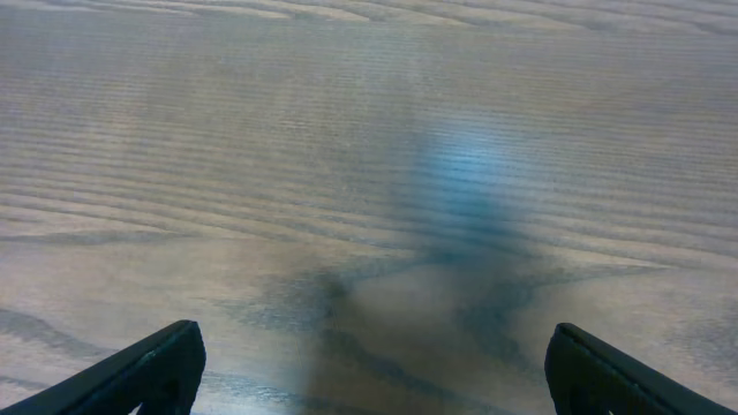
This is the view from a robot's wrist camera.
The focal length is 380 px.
I need to know: is the point at [517, 233] over 0.1 m from the camera?
Answer: Yes
Tell me the distance from the viewpoint to the point at [55, 259]. Use meters. Tell me briefly.
Answer: I'd estimate 0.204 m.
How much distance lies between the point at [110, 342] and the point at [517, 233], point to point (meters)? Tell me briefly.
Answer: The distance is about 0.216 m.
